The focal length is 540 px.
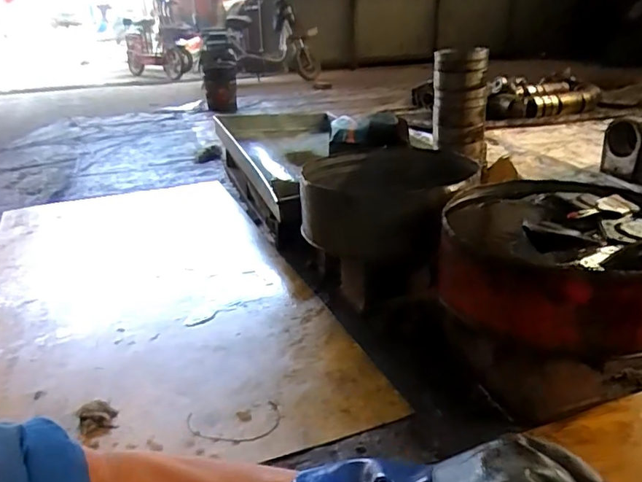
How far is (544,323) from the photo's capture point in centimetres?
108.4

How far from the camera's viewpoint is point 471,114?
1840 mm

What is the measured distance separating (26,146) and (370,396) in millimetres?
2113

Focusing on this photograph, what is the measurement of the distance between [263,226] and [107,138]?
3.655 feet

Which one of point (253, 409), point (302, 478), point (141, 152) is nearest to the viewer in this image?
point (302, 478)

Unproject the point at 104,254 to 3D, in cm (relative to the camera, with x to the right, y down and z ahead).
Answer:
(-74.5, 4.6, 186.9)

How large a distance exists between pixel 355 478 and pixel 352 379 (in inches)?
36.96

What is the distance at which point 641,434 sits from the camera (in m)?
1.088

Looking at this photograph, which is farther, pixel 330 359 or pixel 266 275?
pixel 266 275

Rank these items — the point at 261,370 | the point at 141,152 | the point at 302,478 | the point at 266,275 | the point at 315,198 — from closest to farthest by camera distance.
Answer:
the point at 302,478, the point at 261,370, the point at 315,198, the point at 266,275, the point at 141,152

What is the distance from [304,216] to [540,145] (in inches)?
65.65

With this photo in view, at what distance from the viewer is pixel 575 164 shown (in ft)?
8.368

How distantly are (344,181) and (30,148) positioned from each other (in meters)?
1.601

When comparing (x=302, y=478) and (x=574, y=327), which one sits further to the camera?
(x=574, y=327)

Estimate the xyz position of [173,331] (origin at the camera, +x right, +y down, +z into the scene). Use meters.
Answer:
(-0.404, 0.248, 1.481)

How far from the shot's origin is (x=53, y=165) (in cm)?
239.1

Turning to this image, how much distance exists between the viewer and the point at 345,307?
1553 millimetres

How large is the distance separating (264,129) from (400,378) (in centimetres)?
146.8

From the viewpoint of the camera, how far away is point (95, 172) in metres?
2.370

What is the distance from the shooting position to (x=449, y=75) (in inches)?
70.84

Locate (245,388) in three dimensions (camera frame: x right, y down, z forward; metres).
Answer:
(-0.183, 0.354, 1.292)

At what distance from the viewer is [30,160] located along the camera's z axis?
7.984 feet
